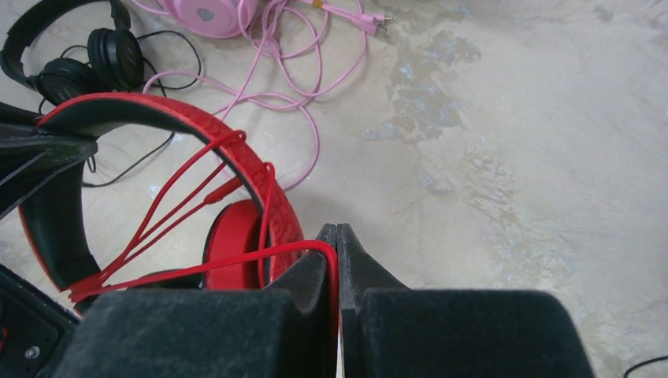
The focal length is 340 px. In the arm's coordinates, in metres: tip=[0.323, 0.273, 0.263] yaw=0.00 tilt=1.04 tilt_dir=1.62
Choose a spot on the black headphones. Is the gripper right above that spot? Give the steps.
Black headphones: pixel (68, 79)
Spot straight below the gripper: (358, 237)
Offset right in the picture ≈ -0.318 m
Offset up in the picture ≈ 0.173 m
Picture right, in the arm's axes = (cos(yaw), sin(yaw)) = (cos(0.00), sin(0.00)) = (1.000, 0.000)
Picture up, in the arm's axes = (-sin(yaw), cos(yaw)) = (0.000, 1.000)
Move = offset right × picture right + offset up × picture up = -0.318 × (1.000, 0.000) + 0.173 × (0.000, 1.000) = (-0.318, 0.173) m
Goal = tip + move = (0.323, 0.273) + (-0.318, 0.173) = (0.005, 0.446) m
Distance to move = √((-0.318)² + 0.173²) = 0.362 m
Lined up (within 0.02 m)? 0.362 ≥ 0.02, so no
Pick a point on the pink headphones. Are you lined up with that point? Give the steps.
Pink headphones: pixel (217, 19)
Spot straight below the gripper: (358, 237)
Offset right in the picture ≈ -0.153 m
Offset up in the picture ≈ 0.241 m
Picture right, in the arm's axes = (cos(yaw), sin(yaw)) = (cos(0.00), sin(0.00)) = (1.000, 0.000)
Picture up, in the arm's axes = (-sin(yaw), cos(yaw)) = (0.000, 1.000)
Move = offset right × picture right + offset up × picture up = -0.153 × (1.000, 0.000) + 0.241 × (0.000, 1.000) = (-0.153, 0.241) m
Goal = tip + move = (0.323, 0.273) + (-0.153, 0.241) = (0.170, 0.514) m
Distance to move = √((-0.153)² + 0.241²) = 0.285 m
Lined up (within 0.02 m)? 0.285 ≥ 0.02, so no
